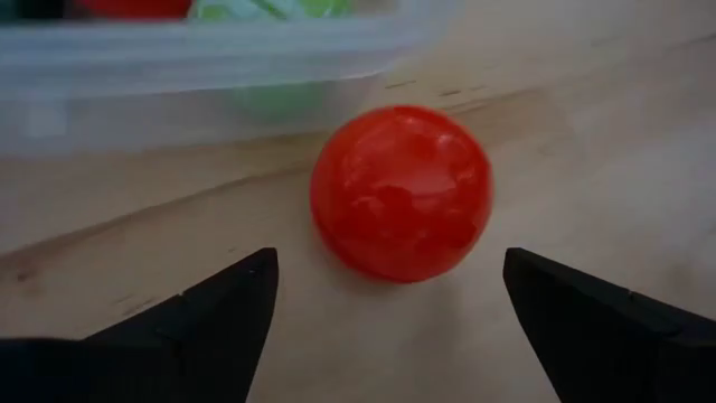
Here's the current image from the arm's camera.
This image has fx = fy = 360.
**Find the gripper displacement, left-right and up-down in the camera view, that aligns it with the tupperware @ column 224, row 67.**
Left 1.5 in / up 2.2 in.

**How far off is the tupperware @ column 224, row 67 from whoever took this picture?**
Approximately 2.8 in.

